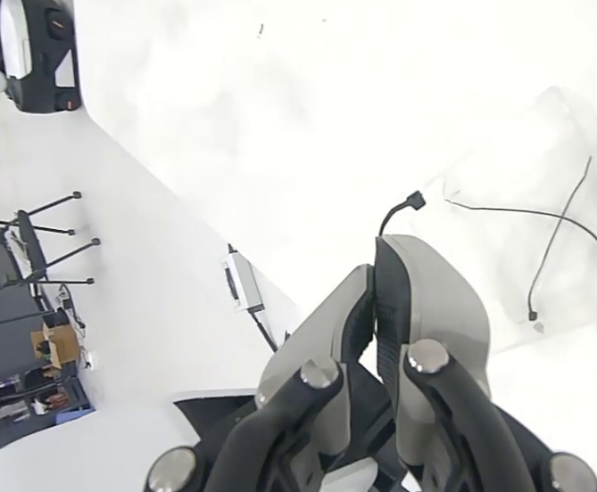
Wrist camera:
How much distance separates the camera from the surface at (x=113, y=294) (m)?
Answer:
~3.612 meters
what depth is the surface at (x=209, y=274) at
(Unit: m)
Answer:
~2.170 meters
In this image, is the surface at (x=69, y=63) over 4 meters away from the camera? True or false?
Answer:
false
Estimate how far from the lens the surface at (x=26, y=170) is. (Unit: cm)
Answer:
~475.2 centimeters
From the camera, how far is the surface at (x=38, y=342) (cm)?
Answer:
~494.6 centimeters
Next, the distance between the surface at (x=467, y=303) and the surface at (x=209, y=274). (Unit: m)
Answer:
~2.140 meters
